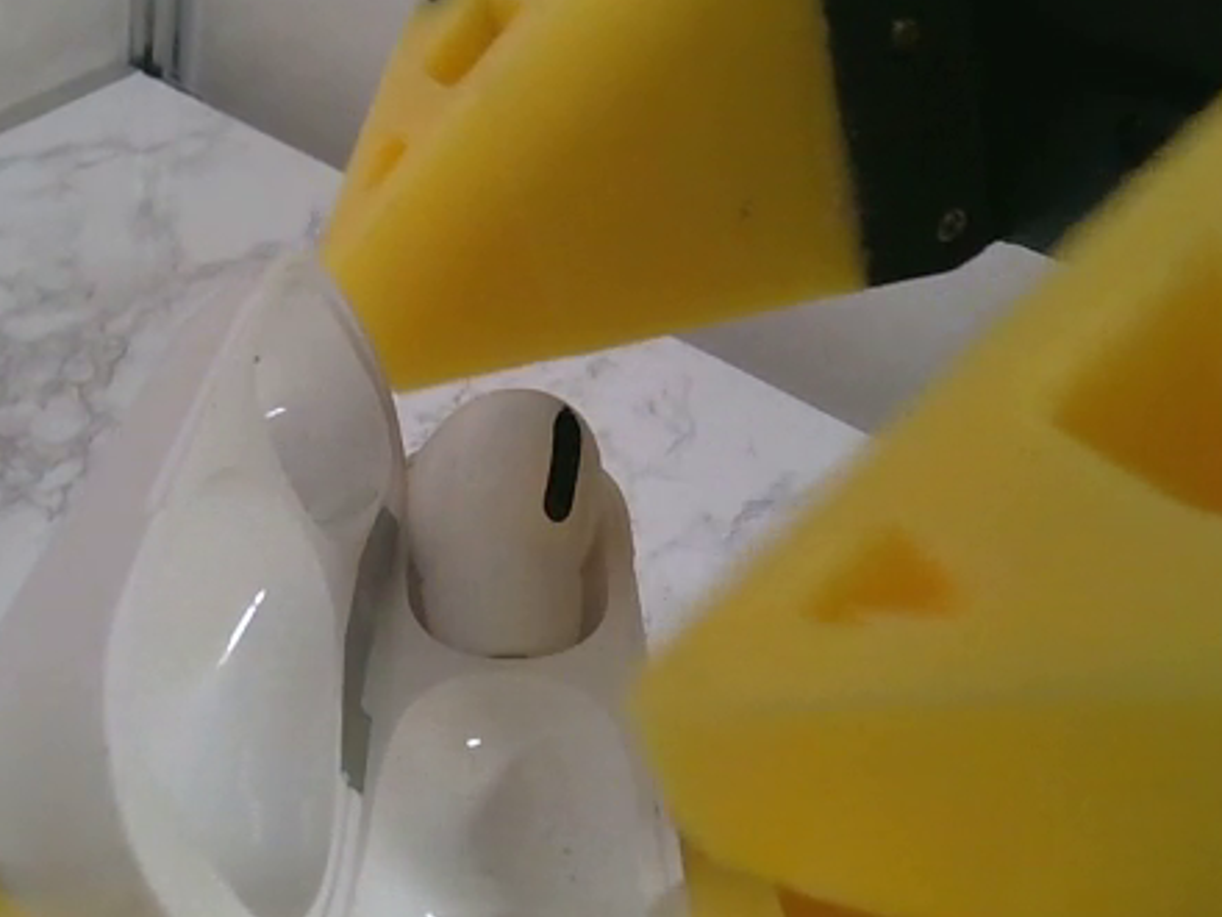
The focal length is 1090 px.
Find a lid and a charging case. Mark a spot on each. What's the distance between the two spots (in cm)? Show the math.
Lid: at (168, 729), depth ~ 5.3 cm
Charging case: at (248, 790), depth ~ 5.8 cm
Difference in the image plane ~ 0.5 cm
Depth difference = 5.8 - 5.3 = 0.5 cm
Distance = sqrt(difference in the image plane**2 + depth difference**2) = sqrt(0.5**2 + 0.5**2) = 0.7 cm
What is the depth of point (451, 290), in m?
0.099
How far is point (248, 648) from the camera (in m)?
0.062
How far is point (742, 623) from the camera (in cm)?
4.9
